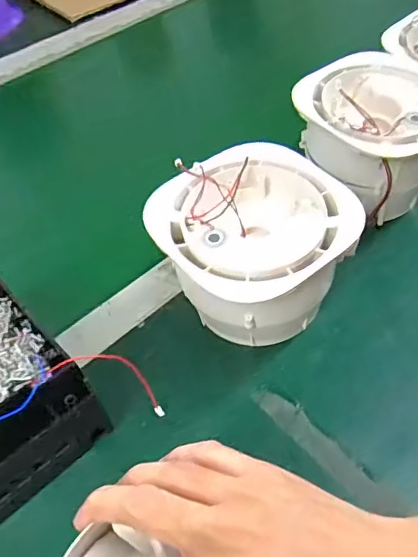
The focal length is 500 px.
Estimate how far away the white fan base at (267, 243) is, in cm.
40.7
